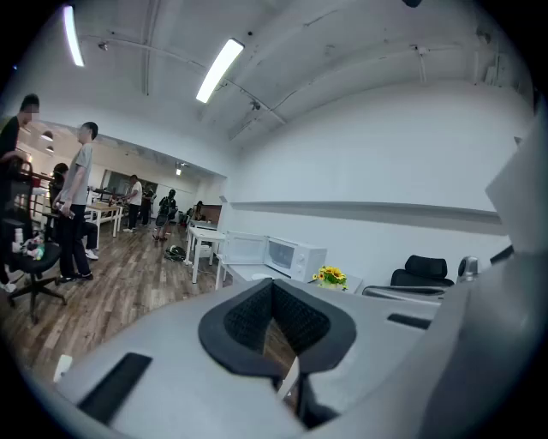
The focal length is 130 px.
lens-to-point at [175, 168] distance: 446 cm
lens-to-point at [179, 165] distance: 452 cm
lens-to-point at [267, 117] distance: 218 cm
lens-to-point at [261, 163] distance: 249 cm
